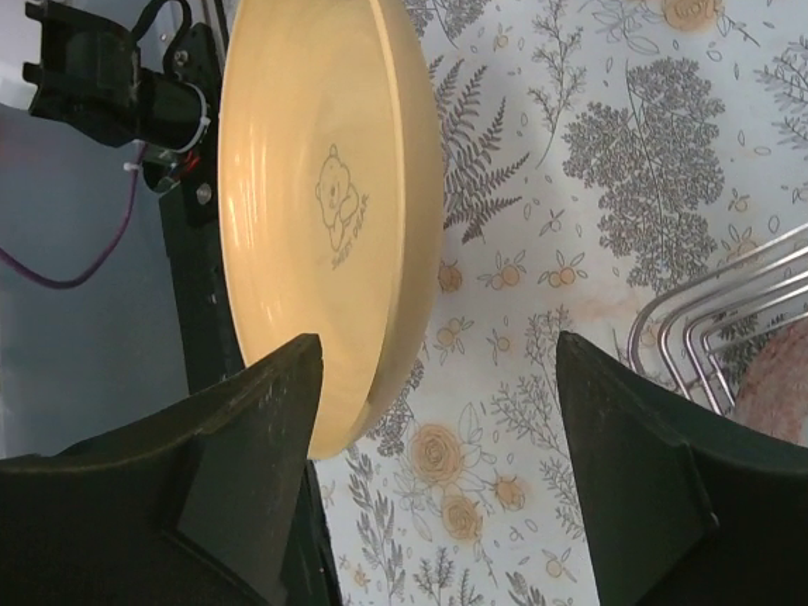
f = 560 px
lateral correction for the tan-yellow plate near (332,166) = Left by 4.5 cm.
the dish rack near (694,339) distance (gripper tips) = 19.4 cm.
